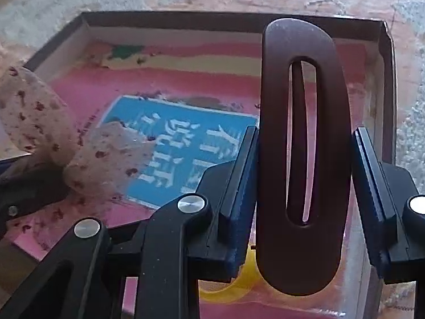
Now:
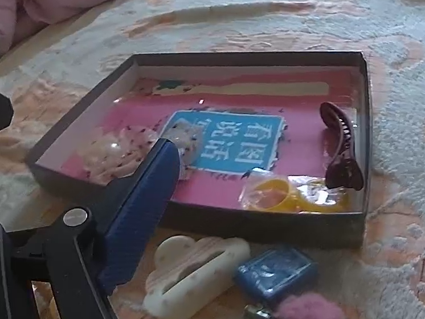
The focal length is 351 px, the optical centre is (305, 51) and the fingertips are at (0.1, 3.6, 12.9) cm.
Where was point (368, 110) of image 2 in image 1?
[388, 115]
